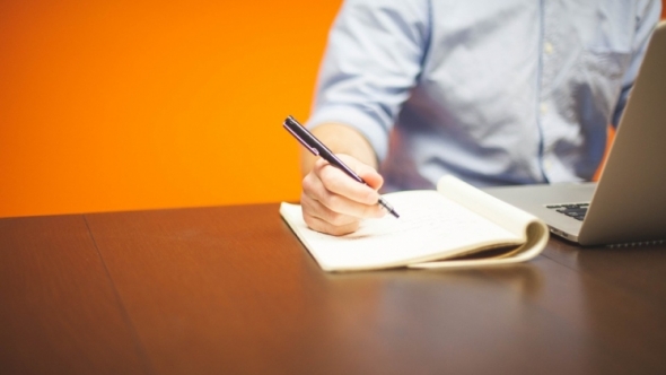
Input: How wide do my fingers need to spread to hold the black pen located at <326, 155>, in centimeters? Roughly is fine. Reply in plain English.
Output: The span of the black pen located at <326, 155> from edge to edge is 1 centimeter.
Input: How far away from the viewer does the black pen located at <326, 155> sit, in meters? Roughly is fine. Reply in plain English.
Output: The range from the camera to the black pen located at <326, 155> is 0.88 meters.
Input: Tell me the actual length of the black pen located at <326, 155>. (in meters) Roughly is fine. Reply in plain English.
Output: The span of the black pen located at <326, 155> along its longest direction is 0.14 meters.
